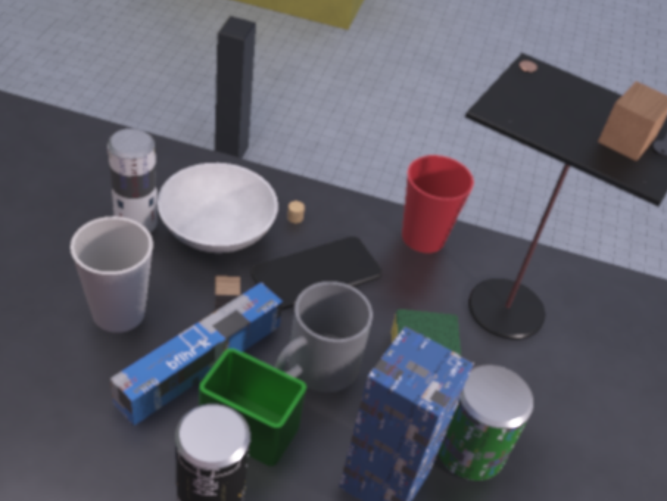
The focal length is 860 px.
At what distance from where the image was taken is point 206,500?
779 millimetres

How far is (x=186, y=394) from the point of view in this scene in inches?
36.46

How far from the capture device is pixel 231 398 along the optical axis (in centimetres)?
92.6

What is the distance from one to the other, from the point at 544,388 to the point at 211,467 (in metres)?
0.431

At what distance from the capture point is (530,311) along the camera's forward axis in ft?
3.481

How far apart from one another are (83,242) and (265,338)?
230 mm

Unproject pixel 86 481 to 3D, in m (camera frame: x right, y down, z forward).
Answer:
(-0.245, 0.228, 0.841)

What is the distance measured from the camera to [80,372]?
0.929m

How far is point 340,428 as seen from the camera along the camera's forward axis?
36.25 inches

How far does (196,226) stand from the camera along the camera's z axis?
3.602 ft

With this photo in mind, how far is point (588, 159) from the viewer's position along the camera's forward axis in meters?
0.818

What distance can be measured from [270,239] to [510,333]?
0.320 meters

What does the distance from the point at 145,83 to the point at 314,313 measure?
1982mm

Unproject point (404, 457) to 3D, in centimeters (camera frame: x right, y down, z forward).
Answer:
(6.4, 18.7, 77.5)

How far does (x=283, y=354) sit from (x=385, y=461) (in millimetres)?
162

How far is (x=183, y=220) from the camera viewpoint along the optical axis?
109.8 centimetres

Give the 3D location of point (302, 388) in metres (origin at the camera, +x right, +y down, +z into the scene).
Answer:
(-0.031, 0.138, 0.860)

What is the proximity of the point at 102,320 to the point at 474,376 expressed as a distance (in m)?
0.414
